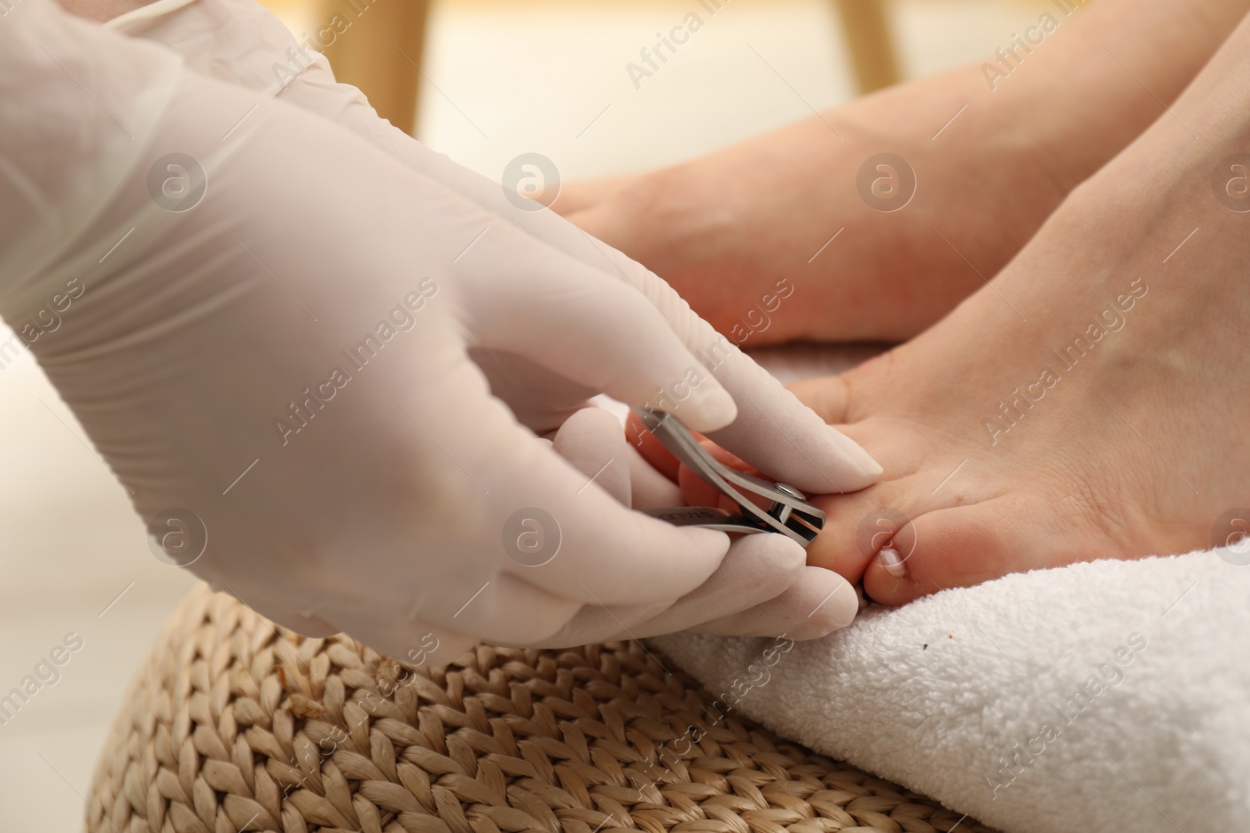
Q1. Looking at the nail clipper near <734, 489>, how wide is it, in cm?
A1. 1.4 centimeters

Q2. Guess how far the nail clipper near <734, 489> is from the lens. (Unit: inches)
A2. 13.7 inches

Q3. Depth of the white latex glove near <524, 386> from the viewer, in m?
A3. 0.352 meters

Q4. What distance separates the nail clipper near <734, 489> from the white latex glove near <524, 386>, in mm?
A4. 51 millimeters

